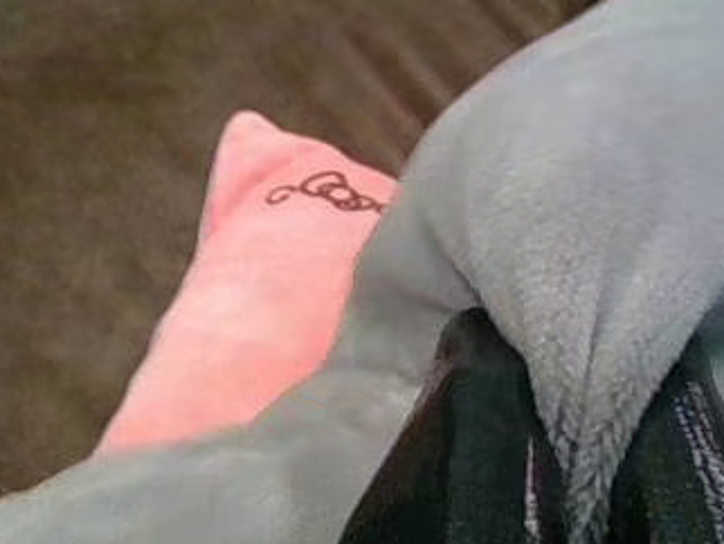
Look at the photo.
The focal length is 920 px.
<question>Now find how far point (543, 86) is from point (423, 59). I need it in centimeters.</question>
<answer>41.3cm</answer>
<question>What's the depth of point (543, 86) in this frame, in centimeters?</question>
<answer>The depth is 10.0cm.</answer>
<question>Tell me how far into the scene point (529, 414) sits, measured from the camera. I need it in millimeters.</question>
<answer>Looks like 70mm.</answer>
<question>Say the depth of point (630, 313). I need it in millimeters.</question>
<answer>Estimated at 72mm.</answer>
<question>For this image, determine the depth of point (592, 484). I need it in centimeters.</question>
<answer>I'd estimate 6.8cm.</answer>
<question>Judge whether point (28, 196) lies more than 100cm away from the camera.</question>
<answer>No</answer>
